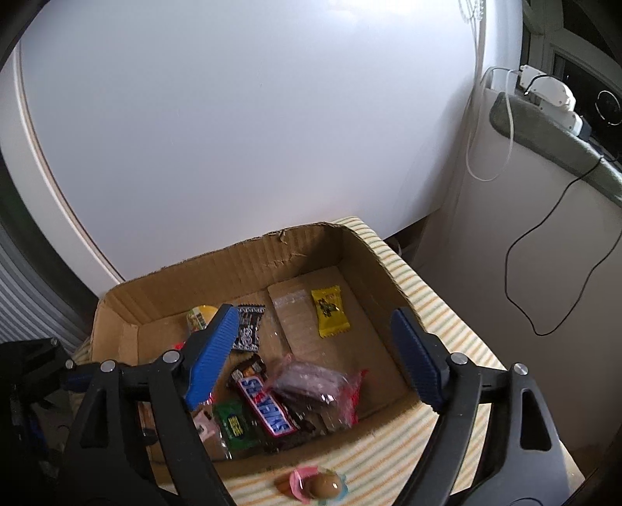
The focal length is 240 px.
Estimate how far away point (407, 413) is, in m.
0.11
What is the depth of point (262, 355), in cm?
19.1
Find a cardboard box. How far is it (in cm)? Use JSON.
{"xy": [275, 269], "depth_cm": 23.1}
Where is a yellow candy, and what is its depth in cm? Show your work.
Pixel: (333, 322)
Endpoints: (317, 314), (343, 308)
Span in the image = √((343 - 317)² + (314 - 308)²) = 27 px
Real span ≈ 2.4 cm
Depth = focal length · real span / span in the image = 240 · 2.4 / 27 = 21.3 cm
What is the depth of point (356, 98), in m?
0.23
